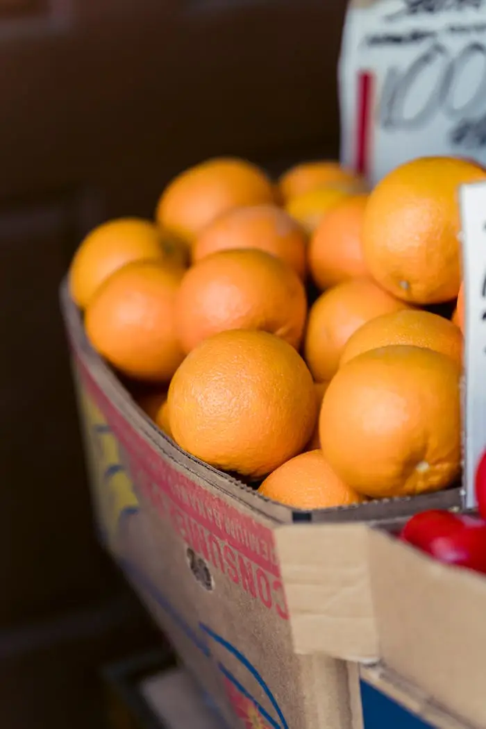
**Question:** Set the gripper width for the orange at pixel 394,422: how wide is it? In m, please.
**Answer:** 0.078

**Question:** Say the depth of the orange at pixel 394,422. In m, please.
**Answer:** 0.680

